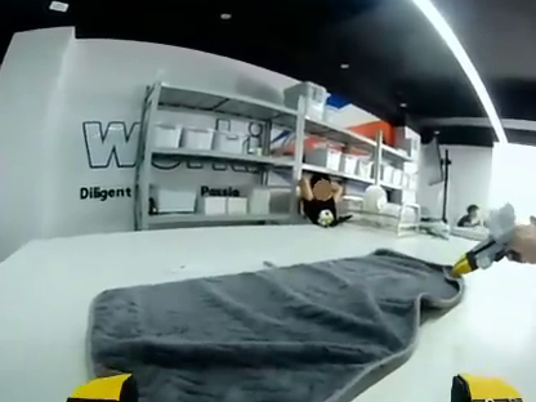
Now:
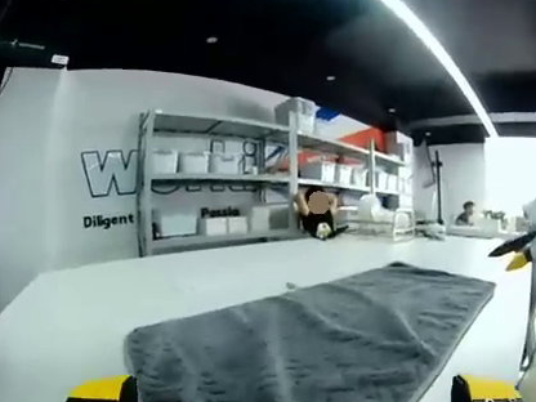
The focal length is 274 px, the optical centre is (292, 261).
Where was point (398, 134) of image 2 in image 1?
[407, 130]
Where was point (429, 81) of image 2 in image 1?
[443, 79]
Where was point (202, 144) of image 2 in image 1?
[207, 122]
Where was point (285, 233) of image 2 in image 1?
[285, 218]
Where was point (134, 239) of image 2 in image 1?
[130, 213]
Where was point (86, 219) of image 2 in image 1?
[83, 190]
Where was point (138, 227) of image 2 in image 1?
[135, 201]
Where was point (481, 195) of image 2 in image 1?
[485, 199]
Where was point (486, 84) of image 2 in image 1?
[501, 89]
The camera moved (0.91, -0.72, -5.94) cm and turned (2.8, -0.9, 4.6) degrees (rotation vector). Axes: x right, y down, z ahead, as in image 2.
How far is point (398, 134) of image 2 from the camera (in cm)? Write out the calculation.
Same point in image 1: (407, 130)
Lens distortion: too large to triangulate
Estimated depth ≈ 499.6 cm
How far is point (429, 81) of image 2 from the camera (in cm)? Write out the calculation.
Same point in image 1: (443, 79)
Lens distortion: too large to triangulate
Estimated depth ≈ 301.2 cm
